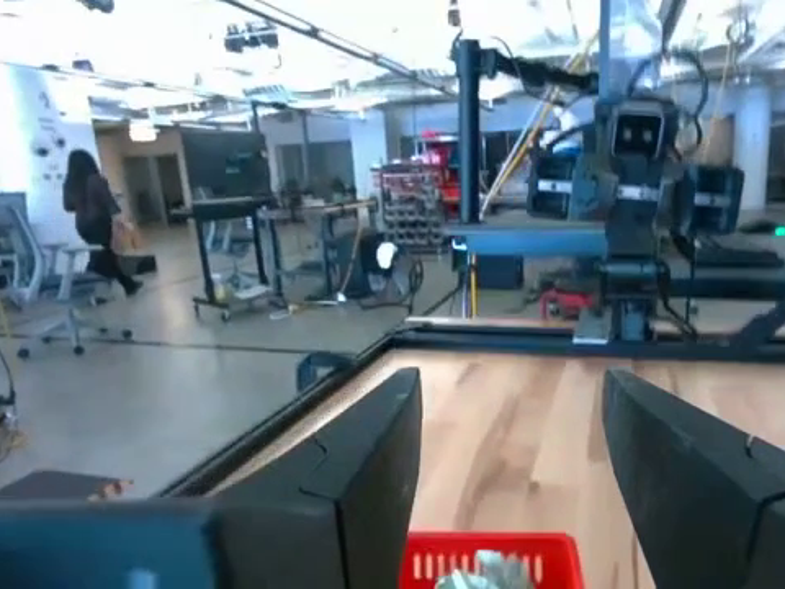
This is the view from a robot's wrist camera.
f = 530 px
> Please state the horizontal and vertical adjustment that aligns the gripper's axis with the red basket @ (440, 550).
left 0.9 inches, then down 6.7 inches
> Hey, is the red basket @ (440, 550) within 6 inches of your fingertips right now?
no
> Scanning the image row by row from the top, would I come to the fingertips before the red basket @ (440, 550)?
yes
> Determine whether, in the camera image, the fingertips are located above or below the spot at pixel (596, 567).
above
